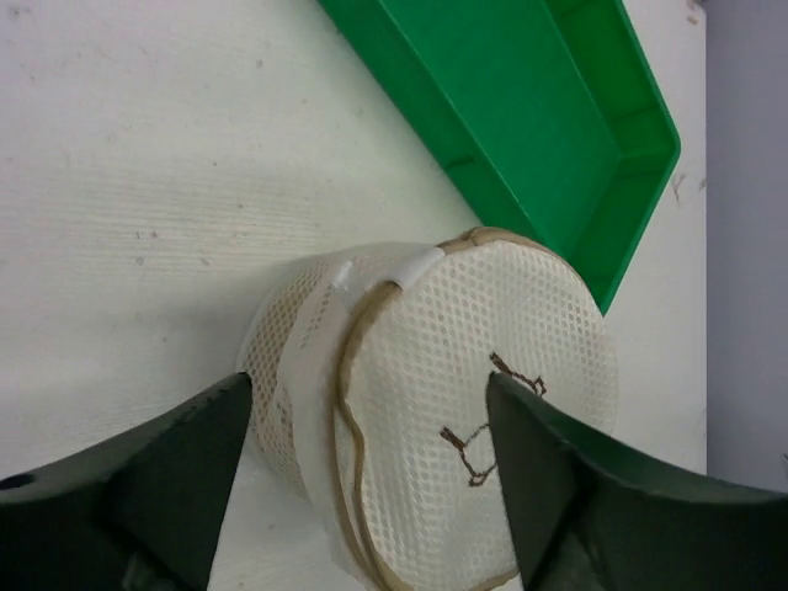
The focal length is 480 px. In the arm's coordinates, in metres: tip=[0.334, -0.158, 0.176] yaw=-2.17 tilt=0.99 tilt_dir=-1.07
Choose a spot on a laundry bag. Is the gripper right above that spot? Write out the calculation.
Laundry bag: pixel (373, 347)
Going straight down, the gripper lands at: (328, 366)
Error right in the image: about 0.014 m
Error up in the image: about 0.007 m
Image right, in the arm's axes = (cos(yaw), sin(yaw)) = (cos(-2.17), sin(-2.17)) = (-0.564, -0.826)
Image up, in the arm's axes = (-sin(yaw), cos(yaw)) = (0.826, -0.564)
Move = error right * image right + error up * image up = 0.014 * (-0.564, -0.826) + 0.007 * (0.826, -0.564) = (-0.002, -0.016) m
Goal = tip + move = (0.334, -0.158) + (-0.002, -0.016) = (0.332, -0.174) m
Distance to move = sqrt((-0.002)^2 + (-0.016)^2) = 0.016 m
Lined up (within 0.02 m)? 0.016 < 0.02, so yes
